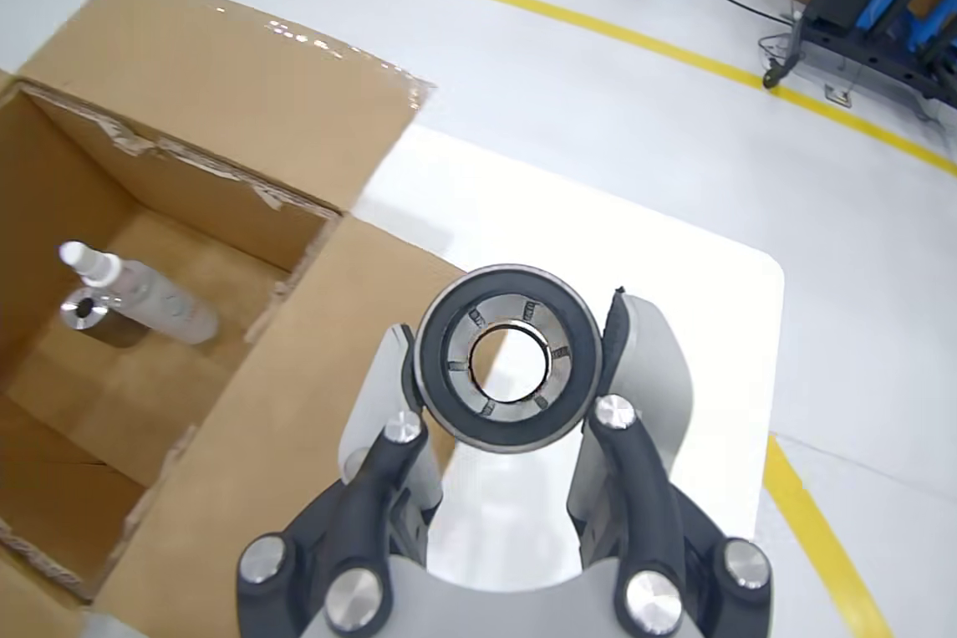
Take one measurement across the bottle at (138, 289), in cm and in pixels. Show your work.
Real span ≈ 3.9 cm
Opposite edges: (125, 314), (150, 267)
Span in pixels = √((150 - 125)² + (314 - 267)²) = 53 px
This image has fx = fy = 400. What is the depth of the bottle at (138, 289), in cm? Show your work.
Depth = focal length · real span / span in pixels = 400 · 3.9 / 53 = 29.4 cm
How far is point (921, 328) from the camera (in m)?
1.13
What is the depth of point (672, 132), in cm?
138.7
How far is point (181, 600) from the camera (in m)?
0.17
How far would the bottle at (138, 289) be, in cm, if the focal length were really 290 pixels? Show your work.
Depth = focal length · real span / span in pixels = 290 · 3.9 / 53 = 21.3 cm
